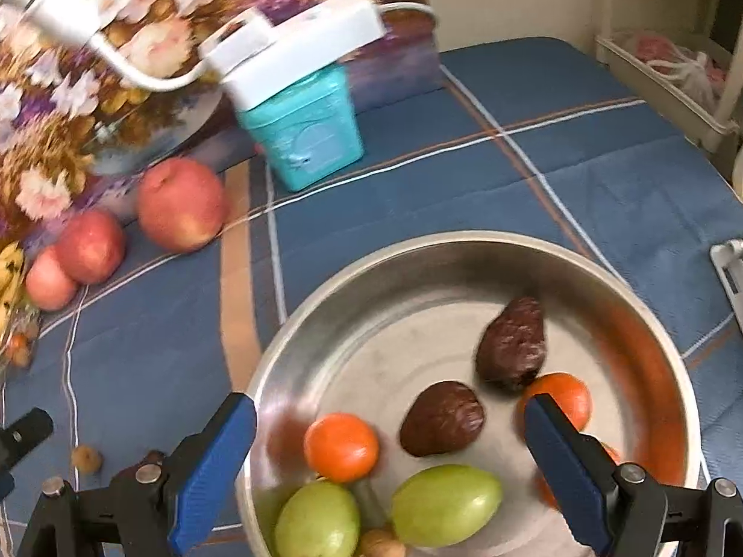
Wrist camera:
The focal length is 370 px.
(1) Determine the physical width of the wrinkled dark date @ <447, 416>. [centimetres]
Solution: 3.9
(2) what's the real distance the round steel bowl @ <400, 321> to the wrinkled dark date @ <447, 416>
[centimetres]
Solution: 7.0
